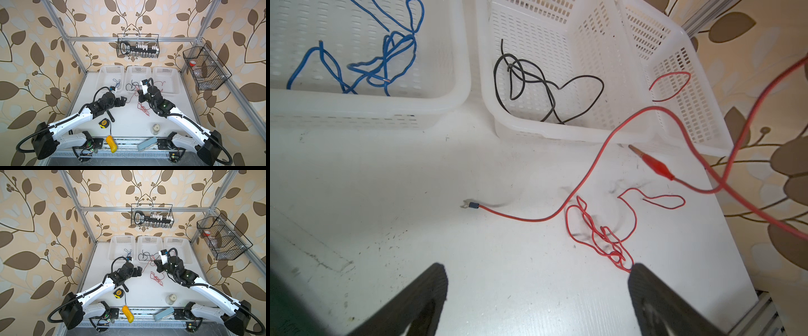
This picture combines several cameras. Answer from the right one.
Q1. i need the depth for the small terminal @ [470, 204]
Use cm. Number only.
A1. 24.2

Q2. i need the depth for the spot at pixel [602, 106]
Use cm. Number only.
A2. 36.0

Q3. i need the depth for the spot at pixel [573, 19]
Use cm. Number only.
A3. 41.9

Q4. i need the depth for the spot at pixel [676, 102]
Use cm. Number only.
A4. 49.2

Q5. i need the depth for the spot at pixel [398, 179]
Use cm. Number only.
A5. 21.9

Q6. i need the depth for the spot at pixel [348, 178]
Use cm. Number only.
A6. 20.1

